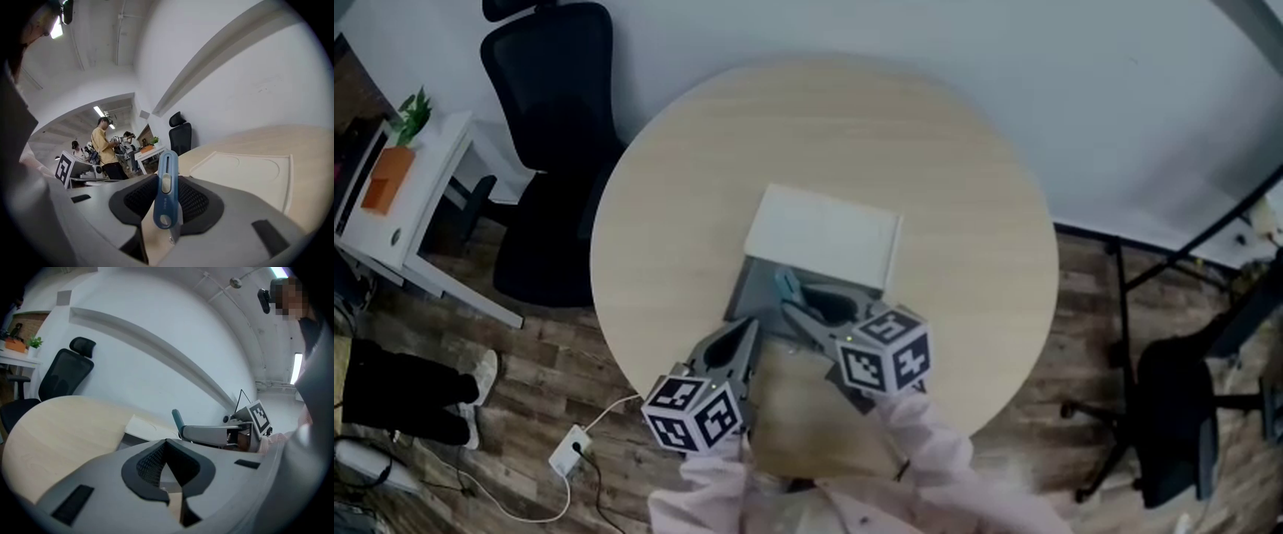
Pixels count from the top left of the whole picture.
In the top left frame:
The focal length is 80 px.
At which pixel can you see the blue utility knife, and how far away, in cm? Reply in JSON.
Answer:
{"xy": [165, 200], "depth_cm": 8.3}

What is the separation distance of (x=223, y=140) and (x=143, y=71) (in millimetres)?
1769

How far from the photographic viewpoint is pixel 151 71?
1.065m

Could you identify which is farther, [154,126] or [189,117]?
[154,126]

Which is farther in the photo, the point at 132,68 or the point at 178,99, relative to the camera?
the point at 132,68

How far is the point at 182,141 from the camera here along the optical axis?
1.085 m

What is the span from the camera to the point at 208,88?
0.639 m

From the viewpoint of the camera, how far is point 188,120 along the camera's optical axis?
3.468ft

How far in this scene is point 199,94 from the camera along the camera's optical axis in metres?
0.757

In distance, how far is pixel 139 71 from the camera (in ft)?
4.780

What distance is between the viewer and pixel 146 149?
1.601 meters

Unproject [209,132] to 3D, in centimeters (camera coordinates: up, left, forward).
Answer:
(1.6, -49.6, 82.0)

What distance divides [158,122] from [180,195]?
1693 mm

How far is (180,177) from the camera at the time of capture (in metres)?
0.096

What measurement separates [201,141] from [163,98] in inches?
33.96

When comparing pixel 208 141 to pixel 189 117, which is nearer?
pixel 208 141

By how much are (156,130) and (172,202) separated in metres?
1.705

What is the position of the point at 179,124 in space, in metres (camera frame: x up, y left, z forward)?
(0.153, -0.200, 1.142)
